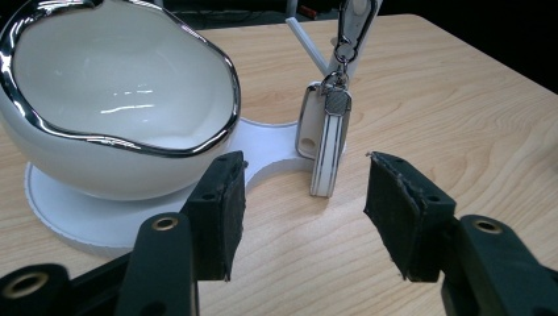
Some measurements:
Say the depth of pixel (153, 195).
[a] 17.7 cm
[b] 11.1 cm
[a]

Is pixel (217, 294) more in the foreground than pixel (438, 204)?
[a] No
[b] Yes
[a]

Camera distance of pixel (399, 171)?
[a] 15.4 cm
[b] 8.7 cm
[b]

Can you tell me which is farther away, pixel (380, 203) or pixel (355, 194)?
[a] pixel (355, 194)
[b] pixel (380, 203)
[a]

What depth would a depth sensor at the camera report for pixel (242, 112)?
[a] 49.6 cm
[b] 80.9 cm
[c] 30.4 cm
[c]

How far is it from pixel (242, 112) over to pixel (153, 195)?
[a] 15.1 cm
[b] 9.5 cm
[a]

